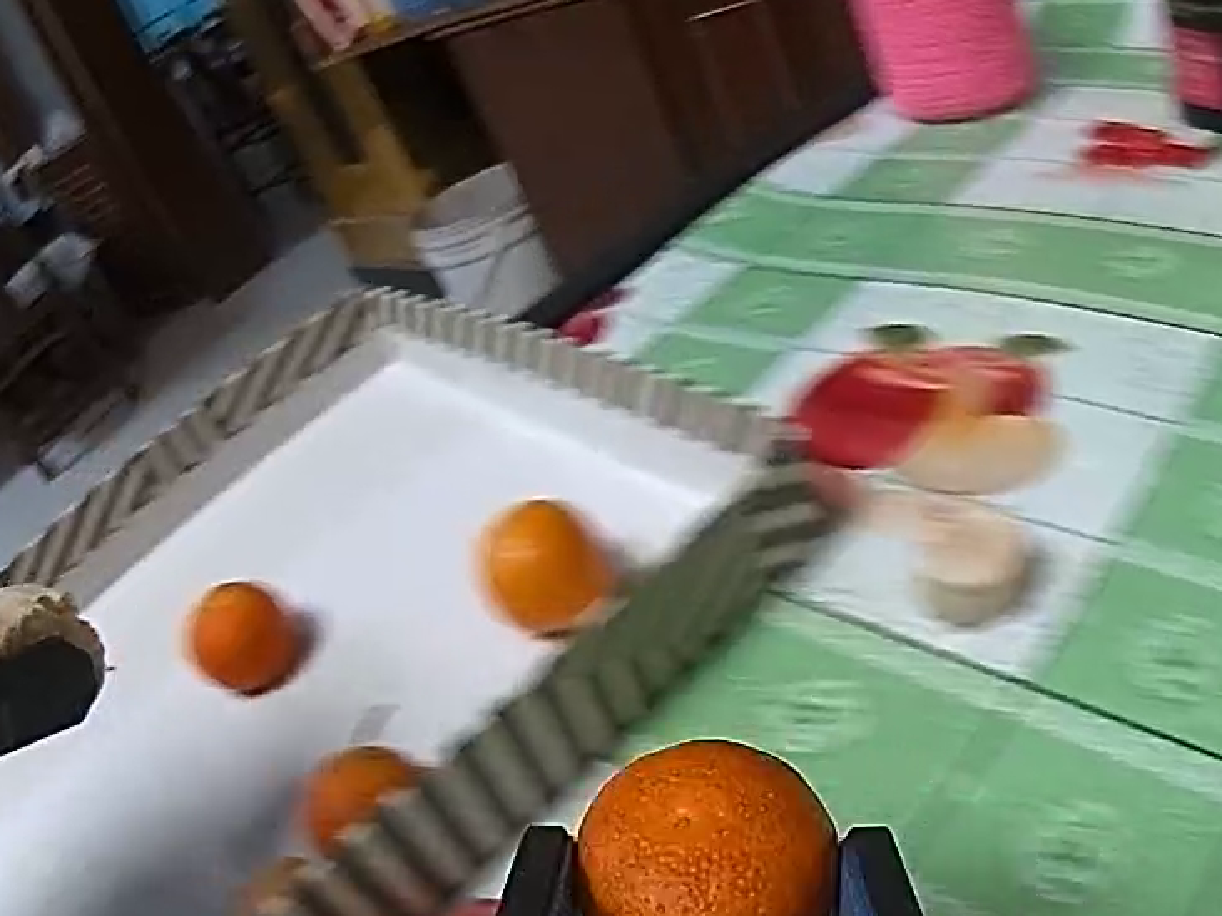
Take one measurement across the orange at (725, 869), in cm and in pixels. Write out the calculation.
True size ~ 2.9 cm
Edge pixels: (577, 869), (835, 869)
Size in the image = 835 - 577 = 258 px
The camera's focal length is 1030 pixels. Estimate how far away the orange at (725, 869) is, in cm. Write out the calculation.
Distance from the camera = focal length * true size / size in the image = 1030 * 2.9 / 258 = 11.6 cm
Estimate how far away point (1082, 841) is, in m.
0.184
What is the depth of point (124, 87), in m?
2.885
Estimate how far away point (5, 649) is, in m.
0.178
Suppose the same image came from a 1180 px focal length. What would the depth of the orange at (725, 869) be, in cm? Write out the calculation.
Distance from the camera = focal length * true size / size in the image = 1180 * 2.9 / 258 = 13.3 cm
